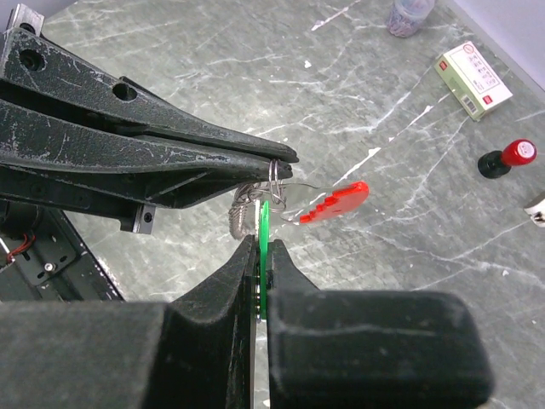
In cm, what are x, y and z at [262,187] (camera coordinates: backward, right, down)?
(-17.1, -0.8, -0.8)

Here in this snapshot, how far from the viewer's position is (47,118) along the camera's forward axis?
0.419 feet

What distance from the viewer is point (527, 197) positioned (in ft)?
1.677

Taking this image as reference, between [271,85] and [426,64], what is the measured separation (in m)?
0.261

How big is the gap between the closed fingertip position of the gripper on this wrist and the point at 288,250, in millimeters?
335

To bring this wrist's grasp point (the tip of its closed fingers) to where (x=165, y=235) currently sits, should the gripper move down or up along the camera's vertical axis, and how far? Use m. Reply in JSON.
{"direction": "down", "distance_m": 0.031}

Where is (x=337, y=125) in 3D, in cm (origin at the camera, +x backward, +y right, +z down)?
(-52.2, 9.2, -11.9)

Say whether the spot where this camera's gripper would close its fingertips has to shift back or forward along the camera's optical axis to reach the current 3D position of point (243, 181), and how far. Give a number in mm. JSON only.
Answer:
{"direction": "forward", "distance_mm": 25}

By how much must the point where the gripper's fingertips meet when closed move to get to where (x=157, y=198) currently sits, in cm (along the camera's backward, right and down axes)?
(-3.7, -6.4, -1.9)

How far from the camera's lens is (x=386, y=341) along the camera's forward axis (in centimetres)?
3.2

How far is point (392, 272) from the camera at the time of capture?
48.0 cm

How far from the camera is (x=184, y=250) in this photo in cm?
47.5

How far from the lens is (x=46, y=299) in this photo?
0.447 metres

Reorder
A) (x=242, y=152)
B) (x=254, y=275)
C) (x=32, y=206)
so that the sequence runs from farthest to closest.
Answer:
1. (x=32, y=206)
2. (x=242, y=152)
3. (x=254, y=275)

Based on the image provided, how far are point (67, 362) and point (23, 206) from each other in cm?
50.8

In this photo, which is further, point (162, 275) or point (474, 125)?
point (474, 125)

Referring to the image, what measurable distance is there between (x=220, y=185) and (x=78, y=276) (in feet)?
1.259

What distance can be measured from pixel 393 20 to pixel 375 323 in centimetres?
61.6

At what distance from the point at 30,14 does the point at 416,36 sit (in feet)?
1.885

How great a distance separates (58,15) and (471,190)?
72.0 centimetres

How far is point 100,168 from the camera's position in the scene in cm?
13.6

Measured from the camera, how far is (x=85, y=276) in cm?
46.0

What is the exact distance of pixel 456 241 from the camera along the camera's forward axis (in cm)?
49.3

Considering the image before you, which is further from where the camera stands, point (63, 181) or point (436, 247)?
point (436, 247)

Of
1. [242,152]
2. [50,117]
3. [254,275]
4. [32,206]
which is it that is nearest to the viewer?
[254,275]

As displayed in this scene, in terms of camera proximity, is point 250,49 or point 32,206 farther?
point 250,49

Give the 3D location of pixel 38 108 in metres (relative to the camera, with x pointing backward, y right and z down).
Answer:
(-0.135, -0.098, -0.038)
